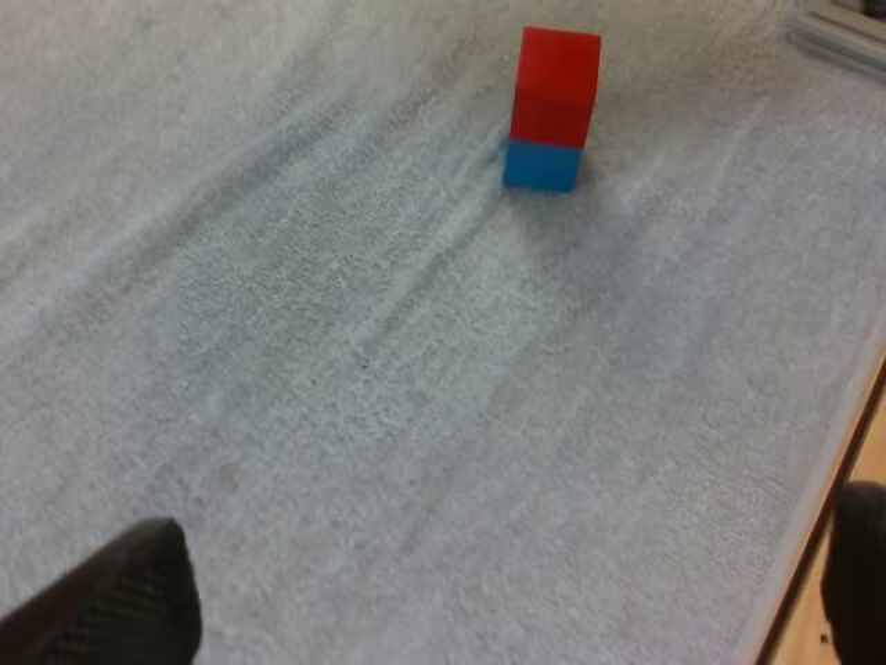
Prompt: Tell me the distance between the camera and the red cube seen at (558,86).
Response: 40.7 centimetres.

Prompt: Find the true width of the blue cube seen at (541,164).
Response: 3.8 centimetres.

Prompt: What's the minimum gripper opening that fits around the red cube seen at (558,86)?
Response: 3.8 centimetres.

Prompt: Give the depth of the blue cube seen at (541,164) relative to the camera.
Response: 44.7 centimetres.

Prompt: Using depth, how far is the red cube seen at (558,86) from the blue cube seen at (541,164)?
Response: 4.9 centimetres.

